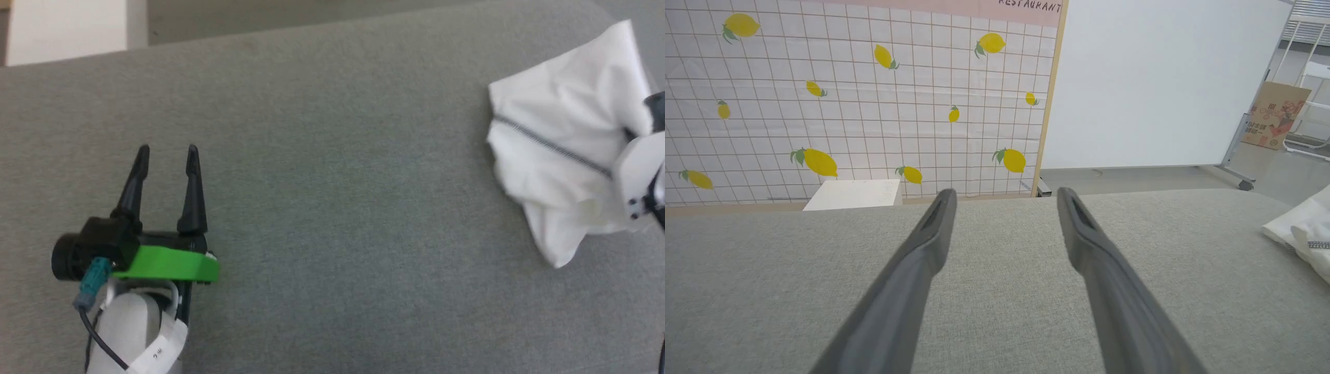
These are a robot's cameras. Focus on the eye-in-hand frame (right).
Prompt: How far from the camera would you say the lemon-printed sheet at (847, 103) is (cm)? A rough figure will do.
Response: 70 cm

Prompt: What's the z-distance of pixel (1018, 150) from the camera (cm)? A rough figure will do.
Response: 87 cm

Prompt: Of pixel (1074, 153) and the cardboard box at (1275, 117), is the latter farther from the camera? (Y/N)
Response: Y

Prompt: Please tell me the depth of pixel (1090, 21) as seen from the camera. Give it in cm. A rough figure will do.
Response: 90 cm

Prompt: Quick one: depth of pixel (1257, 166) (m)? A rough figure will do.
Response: 1.57 m

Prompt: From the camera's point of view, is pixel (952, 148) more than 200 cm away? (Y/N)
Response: N

